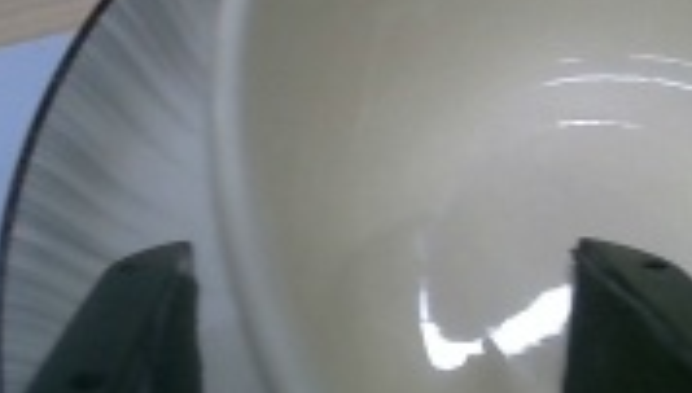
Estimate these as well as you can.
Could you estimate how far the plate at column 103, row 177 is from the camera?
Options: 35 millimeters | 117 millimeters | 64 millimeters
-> 117 millimeters
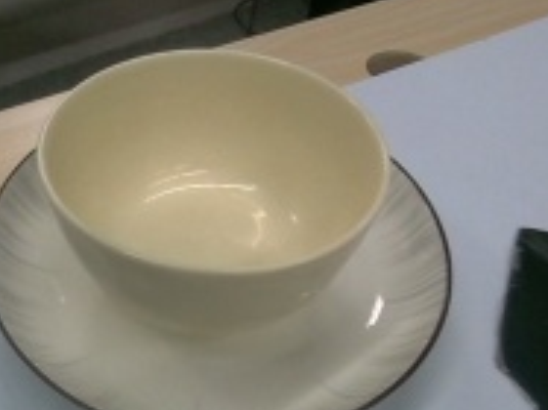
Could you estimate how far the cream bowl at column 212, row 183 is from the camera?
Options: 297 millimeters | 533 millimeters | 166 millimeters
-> 297 millimeters
